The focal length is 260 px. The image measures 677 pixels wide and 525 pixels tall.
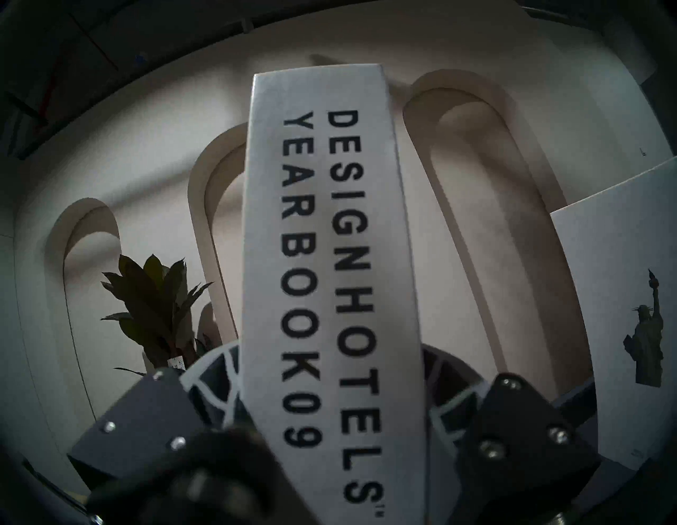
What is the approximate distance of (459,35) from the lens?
149.2 cm

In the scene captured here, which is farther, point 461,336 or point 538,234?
point 538,234

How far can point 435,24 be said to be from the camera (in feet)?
4.951

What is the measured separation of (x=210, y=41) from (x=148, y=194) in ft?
3.956

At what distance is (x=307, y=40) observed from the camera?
1.499m

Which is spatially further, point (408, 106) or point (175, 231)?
point (408, 106)

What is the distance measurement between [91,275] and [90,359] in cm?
58.7

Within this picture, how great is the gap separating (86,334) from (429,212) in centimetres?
235.7

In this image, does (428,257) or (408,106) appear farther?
(408,106)

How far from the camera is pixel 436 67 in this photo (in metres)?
1.449

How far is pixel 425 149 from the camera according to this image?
5.161 feet

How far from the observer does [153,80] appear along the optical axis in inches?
59.43

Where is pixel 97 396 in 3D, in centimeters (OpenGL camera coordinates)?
(-164.4, -92.6, -142.7)

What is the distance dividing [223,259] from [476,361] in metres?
1.500

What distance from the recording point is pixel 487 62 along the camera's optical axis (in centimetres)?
145.6

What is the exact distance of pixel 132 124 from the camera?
1464 millimetres

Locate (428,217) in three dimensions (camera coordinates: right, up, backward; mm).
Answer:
(484, 236, -1319)
